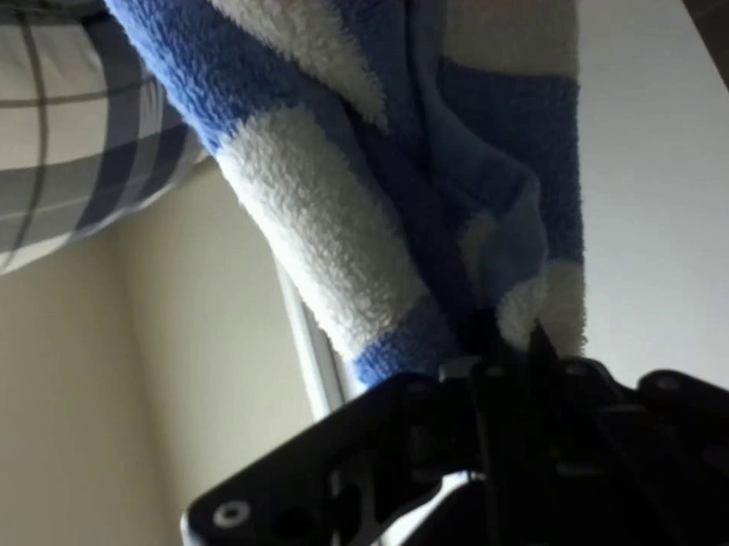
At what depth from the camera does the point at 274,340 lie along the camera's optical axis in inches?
51.84

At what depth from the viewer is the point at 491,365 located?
0.420 ft

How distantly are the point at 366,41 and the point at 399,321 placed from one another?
0.238 ft

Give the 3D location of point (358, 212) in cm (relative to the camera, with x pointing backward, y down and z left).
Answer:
(-14.3, -1.5, 0.1)

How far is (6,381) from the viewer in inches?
47.99

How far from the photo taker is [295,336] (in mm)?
1290

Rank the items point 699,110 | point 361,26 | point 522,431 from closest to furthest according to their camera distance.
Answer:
point 522,431, point 361,26, point 699,110

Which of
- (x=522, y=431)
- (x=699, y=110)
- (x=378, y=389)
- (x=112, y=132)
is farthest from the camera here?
(x=699, y=110)

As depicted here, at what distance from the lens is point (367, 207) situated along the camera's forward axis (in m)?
0.144

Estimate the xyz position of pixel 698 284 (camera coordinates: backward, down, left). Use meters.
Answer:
(-0.905, 0.020, -0.566)

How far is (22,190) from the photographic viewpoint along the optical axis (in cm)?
68.2

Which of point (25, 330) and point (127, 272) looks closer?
point (25, 330)

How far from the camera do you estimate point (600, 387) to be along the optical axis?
0.116m

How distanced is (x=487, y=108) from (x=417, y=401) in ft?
0.282

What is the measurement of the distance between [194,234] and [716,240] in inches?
45.85

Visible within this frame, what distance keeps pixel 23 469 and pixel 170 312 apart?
456 mm

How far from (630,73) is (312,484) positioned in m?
1.094

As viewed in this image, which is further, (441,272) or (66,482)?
(66,482)

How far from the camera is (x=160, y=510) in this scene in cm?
138.5

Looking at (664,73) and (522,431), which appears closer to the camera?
(522,431)

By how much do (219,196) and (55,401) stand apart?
589mm

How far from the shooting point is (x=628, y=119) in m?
0.978

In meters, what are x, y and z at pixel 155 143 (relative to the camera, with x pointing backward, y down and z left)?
(-0.804, -0.181, 0.290)
